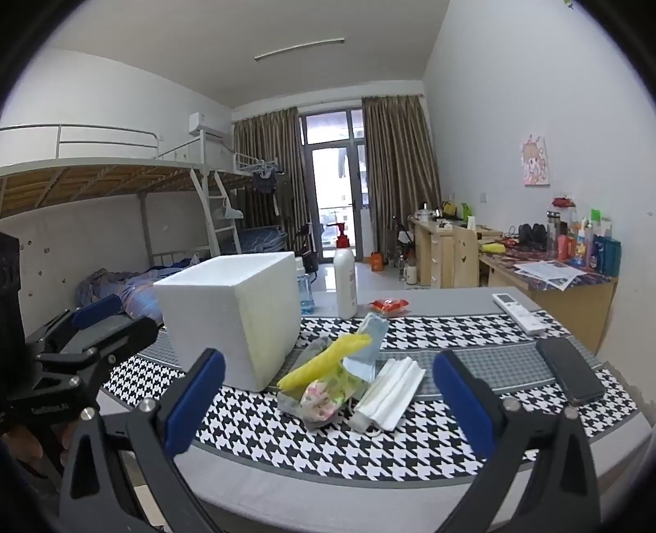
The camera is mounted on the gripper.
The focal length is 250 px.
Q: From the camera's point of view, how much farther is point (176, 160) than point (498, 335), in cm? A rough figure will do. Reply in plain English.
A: The range offset of point (176, 160) beyond point (498, 335) is 220 centimeters.
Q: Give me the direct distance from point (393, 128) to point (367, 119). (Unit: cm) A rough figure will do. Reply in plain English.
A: Point (393, 128) and point (367, 119) are 43 centimeters apart.
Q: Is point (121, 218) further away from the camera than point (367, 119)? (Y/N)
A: N
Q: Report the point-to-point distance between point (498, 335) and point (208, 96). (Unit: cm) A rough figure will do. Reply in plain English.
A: The Euclidean distance from point (498, 335) to point (208, 96) measures 463 centimeters.
